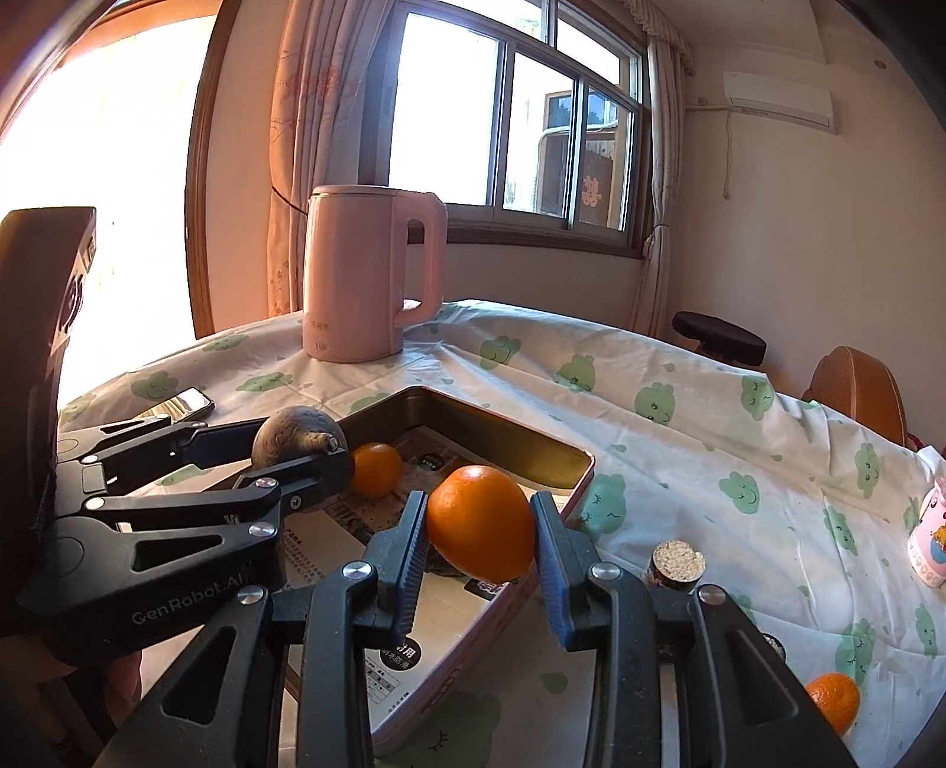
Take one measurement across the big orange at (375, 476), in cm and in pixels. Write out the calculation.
True size ≈ 3.6 cm
Edges: (374, 498), (378, 442)
Apparent size = √((378 − 374)² + (498 − 442)²) = 56 px
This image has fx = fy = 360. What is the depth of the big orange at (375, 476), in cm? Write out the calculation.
Distance from the camera = focal length × true size ÷ apparent size = 360 × 3.6 ÷ 56 = 23.1 cm
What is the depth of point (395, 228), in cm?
37.5
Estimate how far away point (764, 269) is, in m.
1.615
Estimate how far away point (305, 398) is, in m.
0.333
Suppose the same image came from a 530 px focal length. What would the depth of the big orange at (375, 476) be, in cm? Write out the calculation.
Distance from the camera = focal length × true size ÷ apparent size = 530 × 3.6 ÷ 56 = 34.1 cm
